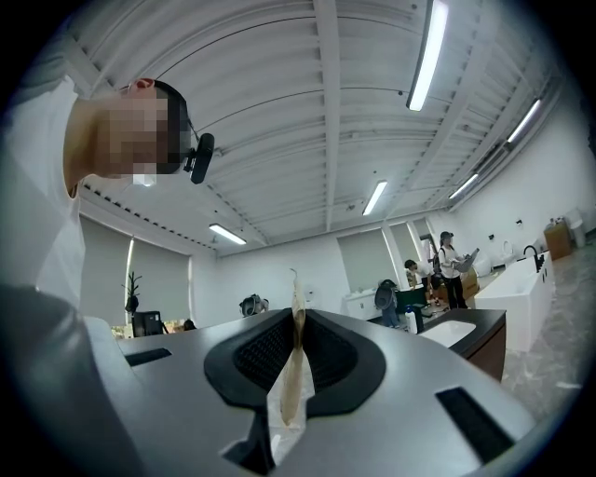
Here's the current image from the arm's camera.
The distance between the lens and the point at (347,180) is 2.38 m.
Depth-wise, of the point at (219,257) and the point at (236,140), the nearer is the point at (236,140).
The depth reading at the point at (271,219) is 3.24 m.
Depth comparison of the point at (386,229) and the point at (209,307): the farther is the point at (386,229).
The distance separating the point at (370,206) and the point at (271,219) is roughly 2.21 m.
